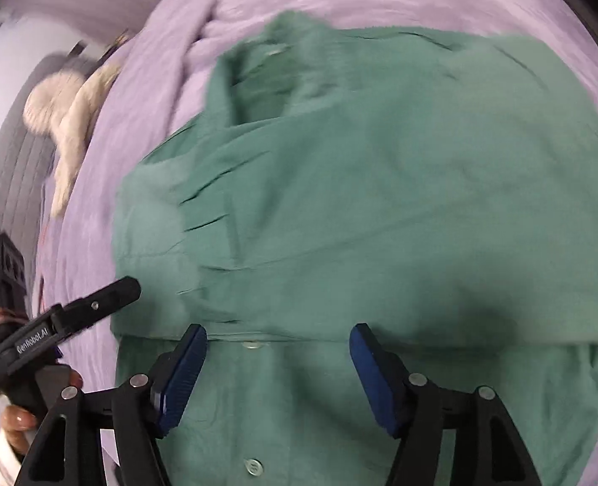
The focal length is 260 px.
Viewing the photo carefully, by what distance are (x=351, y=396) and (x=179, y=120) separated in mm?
337

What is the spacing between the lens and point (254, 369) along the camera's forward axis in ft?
0.528

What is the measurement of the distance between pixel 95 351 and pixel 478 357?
17.86 inches

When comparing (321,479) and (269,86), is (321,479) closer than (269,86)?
Yes

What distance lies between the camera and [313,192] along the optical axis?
15.8 centimetres

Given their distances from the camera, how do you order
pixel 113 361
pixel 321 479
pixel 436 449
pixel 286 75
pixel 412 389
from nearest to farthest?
pixel 436 449, pixel 412 389, pixel 321 479, pixel 286 75, pixel 113 361

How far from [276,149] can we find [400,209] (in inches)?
3.44

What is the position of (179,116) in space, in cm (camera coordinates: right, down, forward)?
(-14.7, -16.5, 27.8)

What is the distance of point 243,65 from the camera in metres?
0.212

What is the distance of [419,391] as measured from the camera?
67 millimetres

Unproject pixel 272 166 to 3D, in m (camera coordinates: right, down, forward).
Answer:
(-0.017, -0.051, 0.166)

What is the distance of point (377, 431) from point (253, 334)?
104 millimetres

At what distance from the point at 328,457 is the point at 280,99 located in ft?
0.846

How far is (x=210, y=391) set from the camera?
17.4 centimetres

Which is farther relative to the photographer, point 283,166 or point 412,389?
point 283,166

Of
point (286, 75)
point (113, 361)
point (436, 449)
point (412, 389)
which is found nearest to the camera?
point (436, 449)

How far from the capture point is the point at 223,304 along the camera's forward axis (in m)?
0.177

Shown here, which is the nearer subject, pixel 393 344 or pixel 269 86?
pixel 393 344

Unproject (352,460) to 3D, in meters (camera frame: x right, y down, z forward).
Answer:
(0.036, 0.132, 0.115)

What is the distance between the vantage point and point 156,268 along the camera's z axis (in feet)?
0.725

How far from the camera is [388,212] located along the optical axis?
13.8cm

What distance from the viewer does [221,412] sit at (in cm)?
16.5

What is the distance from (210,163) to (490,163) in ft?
0.628
